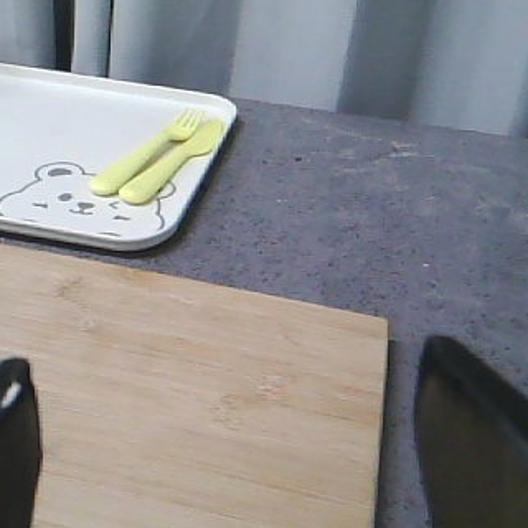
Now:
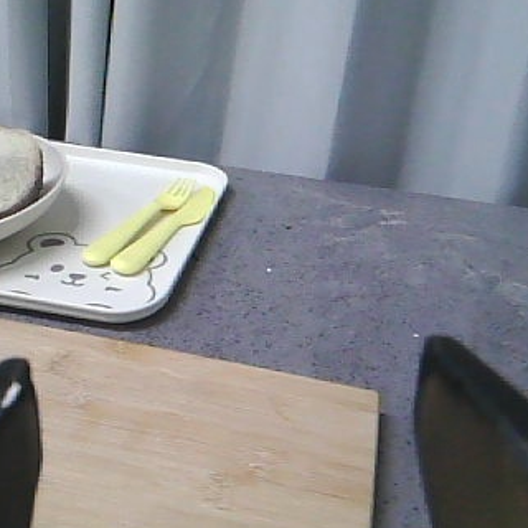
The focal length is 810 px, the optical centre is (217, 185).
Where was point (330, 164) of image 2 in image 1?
[342, 95]
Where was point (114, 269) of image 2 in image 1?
[123, 199]
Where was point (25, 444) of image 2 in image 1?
on the gripper
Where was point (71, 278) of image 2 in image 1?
[80, 206]
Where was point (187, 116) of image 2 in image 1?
[195, 47]
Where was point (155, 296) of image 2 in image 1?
[164, 225]
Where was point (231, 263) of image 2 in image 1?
[240, 193]
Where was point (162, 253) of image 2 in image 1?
[171, 183]
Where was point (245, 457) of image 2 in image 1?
[254, 381]
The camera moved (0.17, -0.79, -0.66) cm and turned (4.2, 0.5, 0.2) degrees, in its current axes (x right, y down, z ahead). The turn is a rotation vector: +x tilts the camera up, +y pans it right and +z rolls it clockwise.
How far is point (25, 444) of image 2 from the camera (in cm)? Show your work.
Same point in image 1: it moves with the camera, so can't triangulate
Depth by eye ≈ 10.2 cm
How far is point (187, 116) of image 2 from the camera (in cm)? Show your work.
Same point in image 1: (195, 47)
Lens distortion: small
Without the rotation = (195, 47) rotated by (-4.2, -0.5, -0.2) degrees = (188, 108)
Shift in y = 108 - 116 = -8 px, too small to triangulate
Depth by eye ≈ 81.1 cm
